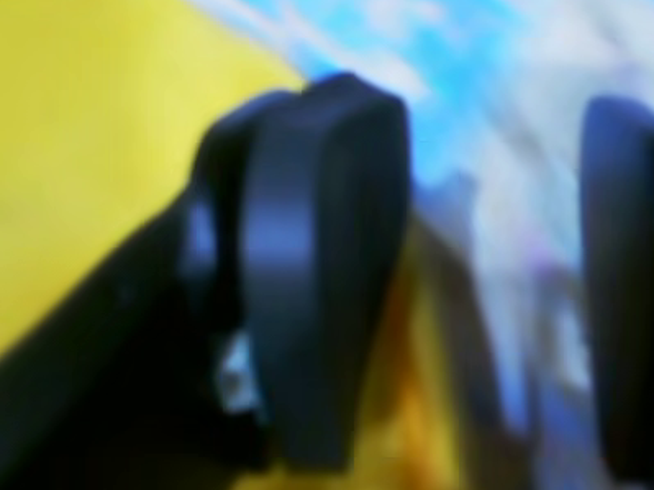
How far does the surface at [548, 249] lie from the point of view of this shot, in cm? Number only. 17.0
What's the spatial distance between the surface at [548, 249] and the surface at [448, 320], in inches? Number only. 1.0
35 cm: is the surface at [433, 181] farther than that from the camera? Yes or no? No
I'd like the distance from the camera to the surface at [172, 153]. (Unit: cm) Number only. 18.0
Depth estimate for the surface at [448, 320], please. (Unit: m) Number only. 0.166
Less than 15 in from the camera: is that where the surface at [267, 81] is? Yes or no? Yes
